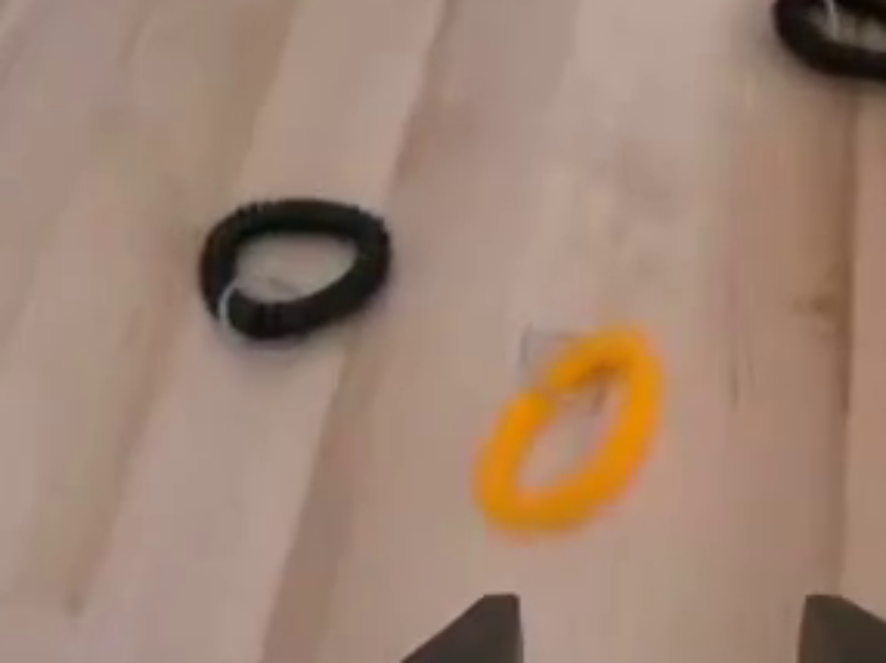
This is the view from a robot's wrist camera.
Q: The black keychain @ 277,320: how wide?
A: 5.2 cm
Q: Quick check: width of the orange keychain @ 614,354?
A: 3.7 cm
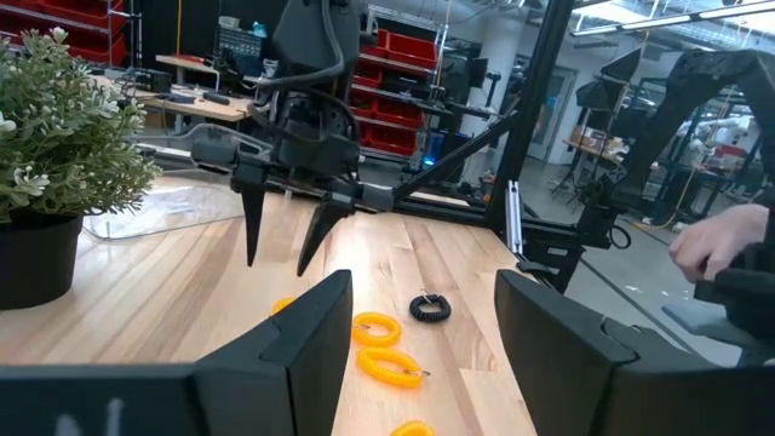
Q: The black spring keychain @ 429,298: how wide?
A: 4.8 cm
